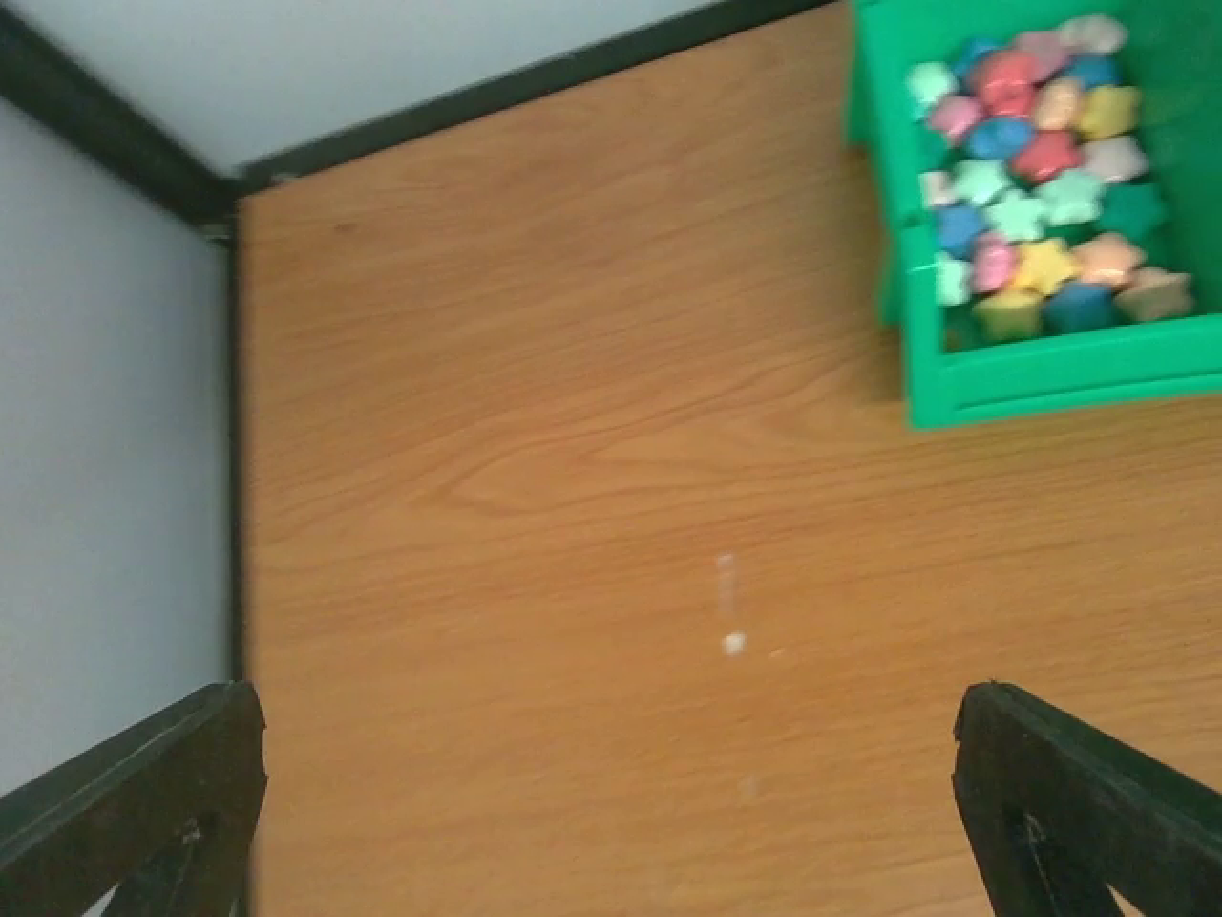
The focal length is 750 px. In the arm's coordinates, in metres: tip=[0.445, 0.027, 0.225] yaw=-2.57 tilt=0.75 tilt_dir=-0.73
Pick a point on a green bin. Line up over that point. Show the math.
Green bin: at (1173, 52)
Where the gripper would land: (738, 696)
Error right in the image: about 0.172 m
Error up in the image: about 0.223 m
Image right, in the arm's axes = (cos(yaw), sin(yaw)) = (cos(-2.57), sin(-2.57)) = (-0.841, -0.541)
Image up, in the arm's axes = (-sin(yaw), cos(yaw)) = (0.541, -0.841)
Move = error right * image right + error up * image up = 0.172 * (-0.841, -0.541) + 0.223 * (0.541, -0.841) = (-0.024, -0.281) m
New position = tip + move = (0.445, 0.027) + (-0.024, -0.281) = (0.421, -0.254) m
Distance to move = sqrt((-0.024)^2 + (-0.281)^2) = 0.282 m
Already lined up (within 0.02 m)? 0.282 >= 0.02, so no
